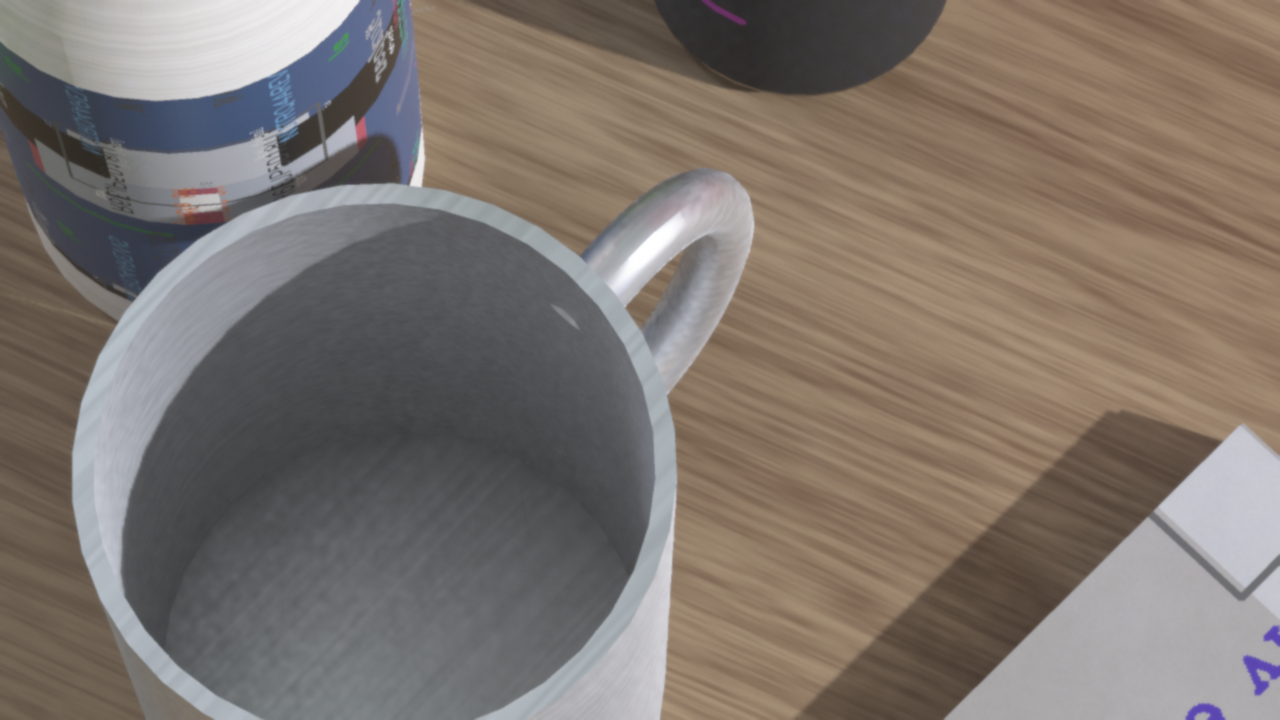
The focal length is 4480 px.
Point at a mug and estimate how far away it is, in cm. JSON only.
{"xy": [401, 458], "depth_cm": 73.5}
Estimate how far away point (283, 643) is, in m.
0.72
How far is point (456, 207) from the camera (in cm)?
63.5
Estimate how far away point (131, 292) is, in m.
0.73
